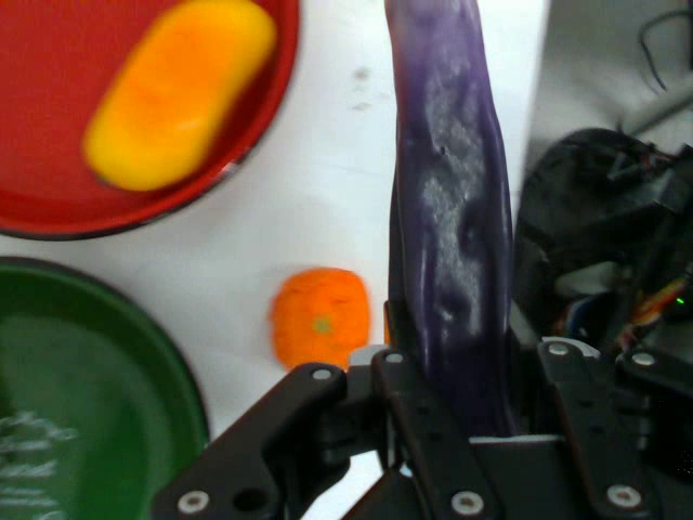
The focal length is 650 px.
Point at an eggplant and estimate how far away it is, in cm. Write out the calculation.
Pixel: (449, 228)
Edges: (399, 220), (510, 211)
Apparent size = sqrt((510 - 399)^2 + (220 - 211)^2) = 111 px
Real size: about 3.0 cm
Distance from the camera = focal length * real size / apparent size = 650 * 3.0 / 111 = 17.6 cm
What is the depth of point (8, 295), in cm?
34.4
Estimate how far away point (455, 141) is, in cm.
17.9
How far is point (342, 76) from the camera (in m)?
0.395
